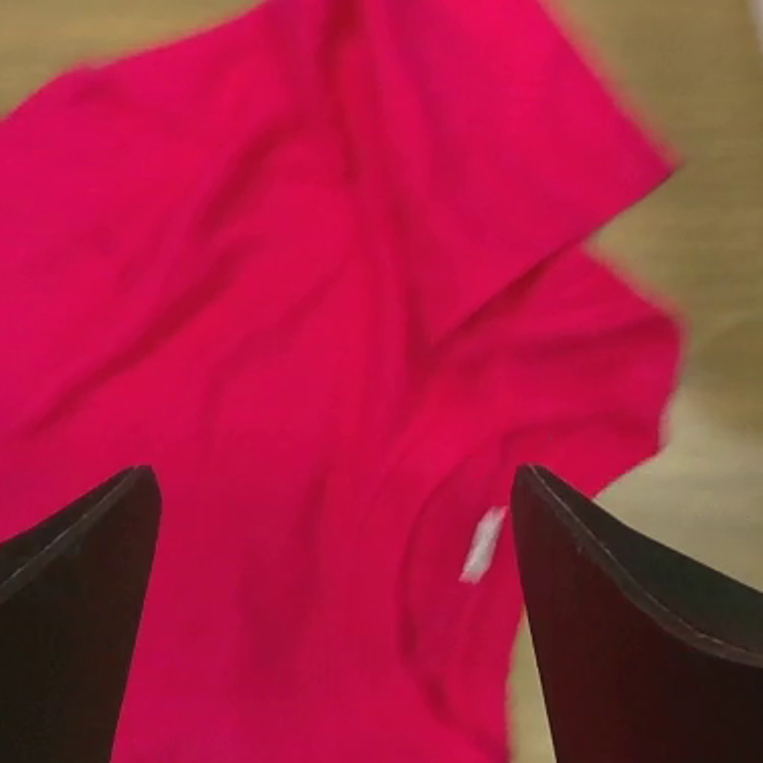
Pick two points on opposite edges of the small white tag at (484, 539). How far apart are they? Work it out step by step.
Real size ≈ 3.2 cm
Endpoints: (471, 582), (495, 509)
Size in pixels = √((495 − 471)² + (582 − 509)²) = 77 px
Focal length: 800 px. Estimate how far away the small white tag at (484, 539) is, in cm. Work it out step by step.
Depth = focal length × real size / size in pixels = 800 × 3.2 / 77 = 33.2 cm
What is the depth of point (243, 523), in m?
0.34
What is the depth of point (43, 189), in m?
0.37
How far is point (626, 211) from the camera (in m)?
0.34
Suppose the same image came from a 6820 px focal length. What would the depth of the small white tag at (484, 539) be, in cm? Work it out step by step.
Depth = focal length × real size / size in pixels = 6820 × 3.2 / 77 = 283.4 cm
